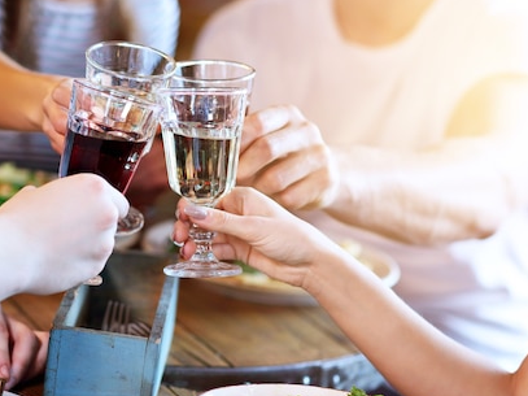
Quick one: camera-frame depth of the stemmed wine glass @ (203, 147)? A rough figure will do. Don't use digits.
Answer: one hundred twenty-two centimetres
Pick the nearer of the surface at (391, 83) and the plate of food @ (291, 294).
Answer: the plate of food @ (291, 294)
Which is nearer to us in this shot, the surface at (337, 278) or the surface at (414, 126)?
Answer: the surface at (337, 278)
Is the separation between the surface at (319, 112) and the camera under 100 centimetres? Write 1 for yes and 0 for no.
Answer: 0
